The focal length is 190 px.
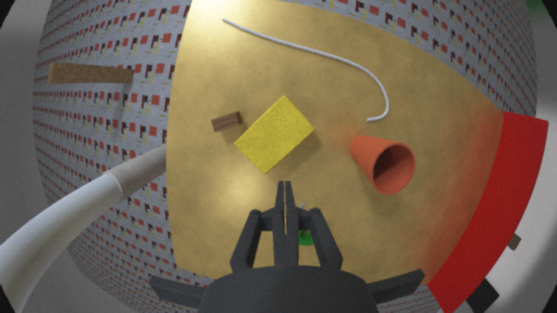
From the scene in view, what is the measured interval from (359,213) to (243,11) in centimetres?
44.6

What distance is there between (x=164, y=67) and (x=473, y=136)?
5.634 ft

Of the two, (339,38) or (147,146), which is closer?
(339,38)

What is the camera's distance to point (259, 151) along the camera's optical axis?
0.29 m

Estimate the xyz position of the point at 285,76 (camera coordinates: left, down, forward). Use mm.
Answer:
(-11, -130, 293)

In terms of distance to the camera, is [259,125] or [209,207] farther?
[209,207]

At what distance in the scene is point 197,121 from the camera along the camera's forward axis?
316 mm

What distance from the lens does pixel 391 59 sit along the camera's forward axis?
0.900 ft

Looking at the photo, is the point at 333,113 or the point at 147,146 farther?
the point at 147,146

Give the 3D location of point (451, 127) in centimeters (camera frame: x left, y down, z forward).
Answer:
(-39.0, -6.6, 30.1)

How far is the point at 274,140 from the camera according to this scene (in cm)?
28.6

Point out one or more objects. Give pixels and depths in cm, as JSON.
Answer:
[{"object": "cup", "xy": [386, 166], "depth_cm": 26.9}, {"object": "block", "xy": [226, 122], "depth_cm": 28.9}, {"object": "sponge", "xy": [274, 135], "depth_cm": 28.4}]

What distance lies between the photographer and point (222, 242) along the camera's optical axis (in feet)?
1.27

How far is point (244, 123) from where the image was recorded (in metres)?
0.32

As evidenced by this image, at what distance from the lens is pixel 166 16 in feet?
3.36

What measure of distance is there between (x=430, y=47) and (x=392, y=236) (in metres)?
1.60

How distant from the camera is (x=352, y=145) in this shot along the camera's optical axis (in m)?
0.31

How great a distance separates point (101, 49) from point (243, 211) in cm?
213.8
